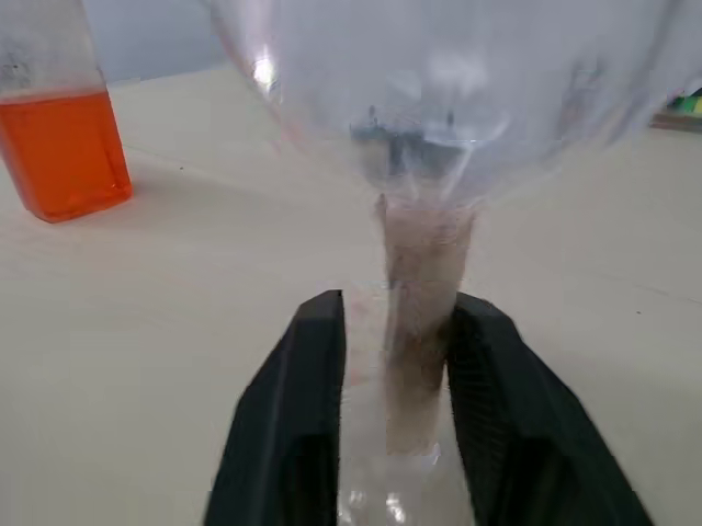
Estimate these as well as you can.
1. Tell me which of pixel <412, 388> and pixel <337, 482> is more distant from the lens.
pixel <412, 388>
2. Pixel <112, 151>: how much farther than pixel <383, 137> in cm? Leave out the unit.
17.2
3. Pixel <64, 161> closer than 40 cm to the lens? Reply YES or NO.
YES
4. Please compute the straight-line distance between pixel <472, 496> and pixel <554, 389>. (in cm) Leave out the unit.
2.6
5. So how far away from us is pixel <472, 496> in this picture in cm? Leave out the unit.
7.6
